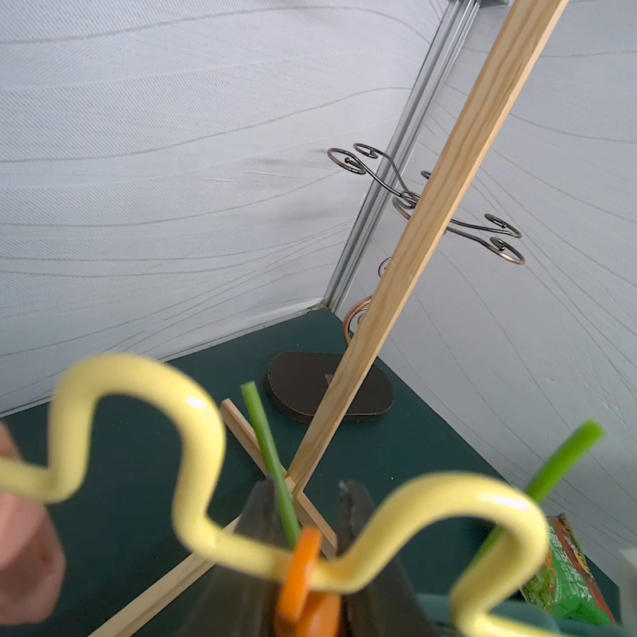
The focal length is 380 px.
[request] What's the sideways correction so the jaws line up with the orange clip @ [307, 568]?
[reply] Left: 1 mm.
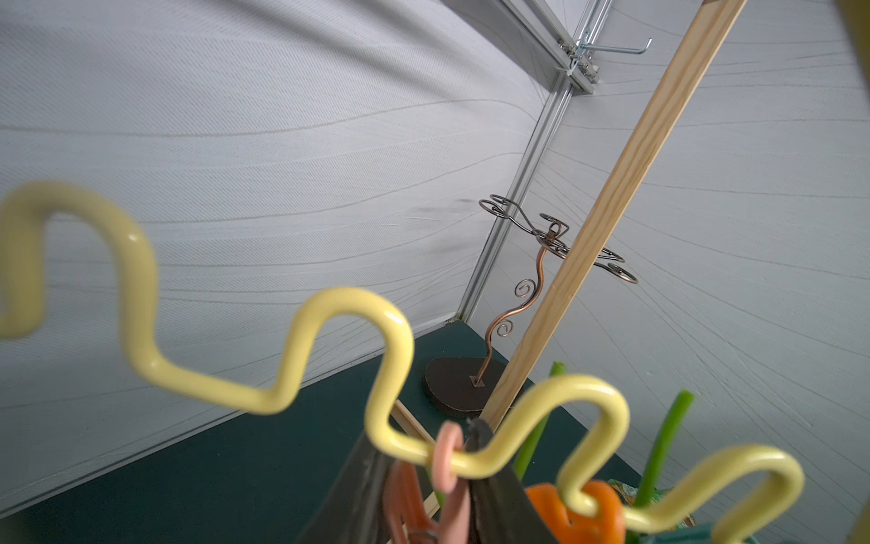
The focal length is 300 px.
[request] What's the sideways correction so the jaws line up with the pale pink plastic clothespin @ [450, 463]?
[reply] Right: 4 mm.
